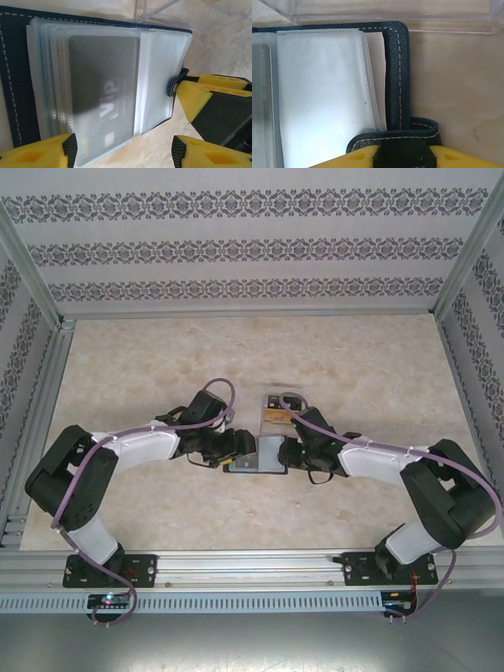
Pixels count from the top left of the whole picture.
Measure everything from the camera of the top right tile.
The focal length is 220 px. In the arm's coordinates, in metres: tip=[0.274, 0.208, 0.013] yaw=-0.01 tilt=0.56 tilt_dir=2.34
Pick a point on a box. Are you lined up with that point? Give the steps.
Box: at (393, 1)
Going straight down, the gripper lands at: (405, 155)
Error right in the image ≈ -0.007 m
Error up in the image ≈ 0.068 m
Image right, in the arm's axes = (cos(yaw), sin(yaw)) = (cos(-0.01), sin(-0.01)) = (1.000, -0.010)
Image up, in the arm's axes = (-sin(yaw), cos(yaw)) = (0.010, 1.000)
Move = error right * image right + error up * image up = -0.007 * (1.000, -0.010) + 0.068 * (0.010, 1.000) = (-0.006, 0.068) m
Goal = tip + move = (0.274, 0.208) + (-0.006, 0.068) = (0.268, 0.276) m
Length of the move = sqrt((-0.006)^2 + 0.068^2) = 0.068 m
Lined up (within 0.02 m)? 0.068 >= 0.02, so no
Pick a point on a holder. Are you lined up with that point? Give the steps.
Holder: at (396, 77)
Going straight down, the gripper lands at: (405, 155)
Error right in the image ≈ -0.002 m
Error up in the image ≈ 0.034 m
Image right, in the arm's axes = (cos(yaw), sin(yaw)) = (cos(-0.01), sin(-0.01)) = (1.000, -0.010)
Image up, in the arm's axes = (-sin(yaw), cos(yaw)) = (0.010, 1.000)
Move = error right * image right + error up * image up = -0.002 * (1.000, -0.010) + 0.034 * (0.010, 1.000) = (-0.002, 0.034) m
Goal = tip + move = (0.274, 0.208) + (-0.002, 0.034) = (0.272, 0.242) m
Length of the move = sqrt((-0.002)^2 + 0.034^2) = 0.034 m
Lined up (within 0.02 m)? 0.034 >= 0.02, so no
